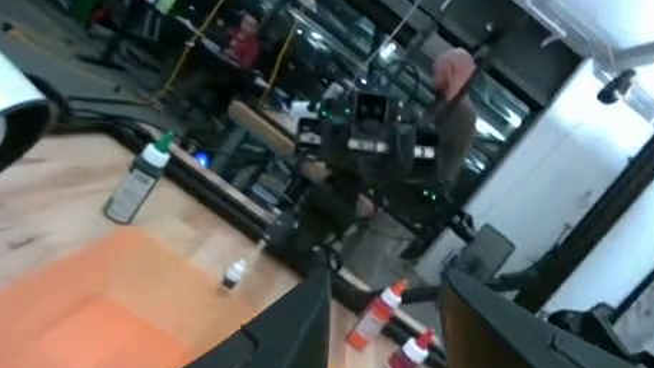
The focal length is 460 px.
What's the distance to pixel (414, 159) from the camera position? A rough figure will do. About 60 centimeters.
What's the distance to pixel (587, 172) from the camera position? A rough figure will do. About 419 centimeters.
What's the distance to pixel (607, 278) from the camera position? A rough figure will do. About 354 centimeters.
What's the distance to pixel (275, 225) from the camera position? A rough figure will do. About 82 centimeters.
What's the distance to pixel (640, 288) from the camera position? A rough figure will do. About 289 centimeters.
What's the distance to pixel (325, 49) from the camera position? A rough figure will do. About 424 centimeters.
